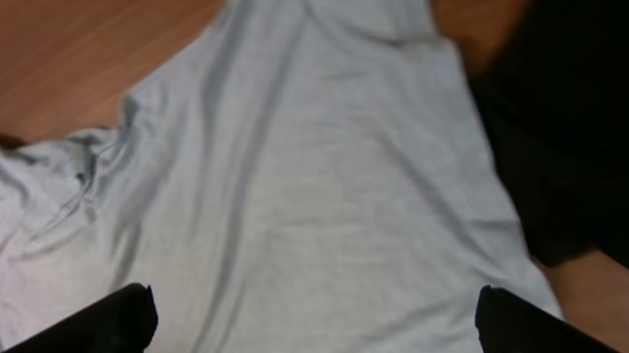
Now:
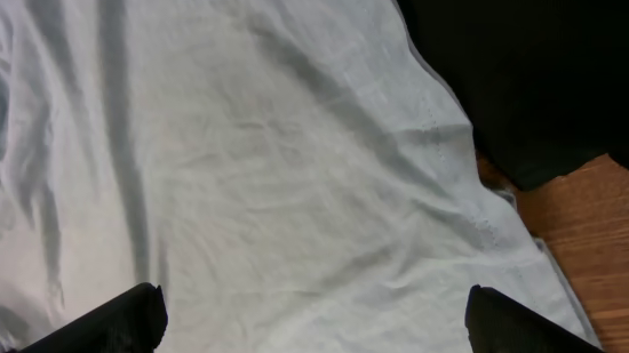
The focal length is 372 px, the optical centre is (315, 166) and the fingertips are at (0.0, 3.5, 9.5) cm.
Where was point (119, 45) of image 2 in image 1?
[265, 130]
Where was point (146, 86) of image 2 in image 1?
[276, 160]
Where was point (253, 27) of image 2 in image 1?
[376, 138]
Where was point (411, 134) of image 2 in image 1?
[477, 222]
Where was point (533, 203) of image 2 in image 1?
[556, 277]
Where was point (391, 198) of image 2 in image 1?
[456, 264]
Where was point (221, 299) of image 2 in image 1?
[287, 340]
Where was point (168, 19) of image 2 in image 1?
[310, 121]
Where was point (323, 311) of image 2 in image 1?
out of view
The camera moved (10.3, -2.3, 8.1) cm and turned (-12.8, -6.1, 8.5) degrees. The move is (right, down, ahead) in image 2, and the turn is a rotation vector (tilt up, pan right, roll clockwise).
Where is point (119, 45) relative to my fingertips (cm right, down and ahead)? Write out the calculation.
Same point in image 1: (265, 130)
Lens distortion: small
Corrected for the turn = (265, 130) rotated by (12.8, 6.1, -8.5) degrees = (292, 49)
Parallax in x = 292 − 119 = 173 px
Pixels from centre = 292 − 315 = -23 px
Depth = (focal length × move right − pixels from centre × move ahead) / parallax = (372 × 10.3 − (-23) × 8.1) / 173 = (3831.6 − (-186.3)) / 173 = 4017.9 / 173 = 23.2 cm
Right of the camera ≈ -12.3 cm
Down from the camera ≈ -7.7 cm
Offset = (right, down, depth) − fingertips = (-12.3, -7.7, 23.2) − (0.0, 3.5, 9.5) = (-12.3, -11.2, 13.7) cm
If I closed now, would that point be between the fingertips? no
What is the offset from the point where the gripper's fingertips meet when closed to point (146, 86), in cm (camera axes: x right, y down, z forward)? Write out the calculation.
Same point in image 1: (276, 160)
Lens distortion: small
Corrected for the turn = (276, 160) rotated by (12.8, 6.1, -8.5) degrees = (308, 79)
Parallax in x = 308 − 146 = 162 px
Pixels from centre = 308 − 315 = -7 px
Depth = (focal length × move right − pixels from centre × move ahead) / parallax = (372 × 10.3 − (-7) × 8.1) / 162 = (3831.6 − (-56.7)) / 162 = 3888.3 / 162 = 24.0 cm
Right of the camera = (x − centre x) × depth / focal length = (146 − 315) × 24.0 / 372 = -10.9 cm
Down from the camera = (y − centre y) × depth / focal length = (86 − 166) × 24.0 / 372 = -5.2 cm
Offset = (right, down, depth) − fingertips = (-10.9, -5.2, 24.0) − (0.0, 3.5, 9.5) = (-10.9, -8.7, 14.5) cm
If I closed now, would that point be between the fingertips? no
